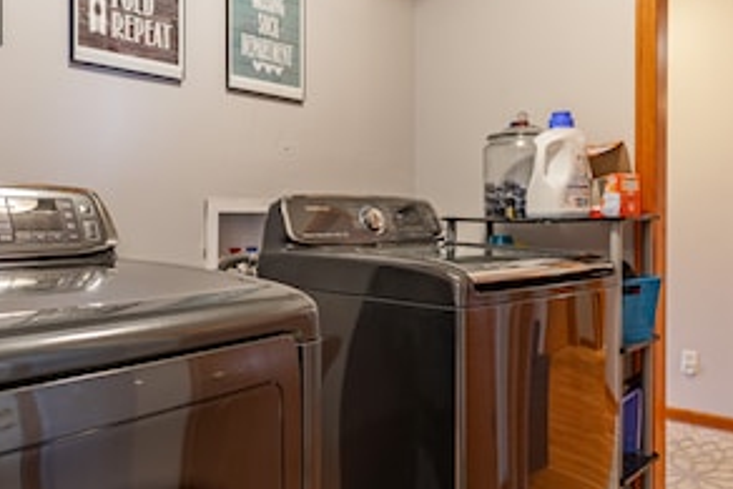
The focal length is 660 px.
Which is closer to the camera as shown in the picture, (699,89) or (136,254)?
(136,254)

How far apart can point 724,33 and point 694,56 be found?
18 cm

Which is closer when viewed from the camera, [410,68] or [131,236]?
[131,236]

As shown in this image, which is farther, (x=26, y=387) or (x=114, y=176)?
(x=114, y=176)

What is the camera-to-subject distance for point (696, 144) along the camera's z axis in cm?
386

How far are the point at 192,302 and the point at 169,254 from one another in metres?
1.01

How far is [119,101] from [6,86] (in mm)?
272

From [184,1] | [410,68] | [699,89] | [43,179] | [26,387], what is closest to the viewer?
[26,387]

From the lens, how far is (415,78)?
2.61 meters

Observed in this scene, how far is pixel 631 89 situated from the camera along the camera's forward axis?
2.12 m

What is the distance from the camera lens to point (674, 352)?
393 centimetres

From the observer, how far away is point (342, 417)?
1509mm

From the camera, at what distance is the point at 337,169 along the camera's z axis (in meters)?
2.28

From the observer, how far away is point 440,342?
51.5 inches

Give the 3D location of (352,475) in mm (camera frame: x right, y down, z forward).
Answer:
(-36, 514, 1500)

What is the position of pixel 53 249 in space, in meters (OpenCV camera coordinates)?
(-0.58, 0.01, 1.19)

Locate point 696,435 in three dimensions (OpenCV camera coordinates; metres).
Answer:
(1.77, 1.02, 3.70)

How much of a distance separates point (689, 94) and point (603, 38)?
2.01 m

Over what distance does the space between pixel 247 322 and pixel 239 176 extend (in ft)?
3.84

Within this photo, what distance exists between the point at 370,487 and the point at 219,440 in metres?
0.72

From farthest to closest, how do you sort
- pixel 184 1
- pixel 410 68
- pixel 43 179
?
pixel 410 68 → pixel 184 1 → pixel 43 179

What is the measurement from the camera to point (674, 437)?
365 cm

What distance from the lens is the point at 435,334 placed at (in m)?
1.31
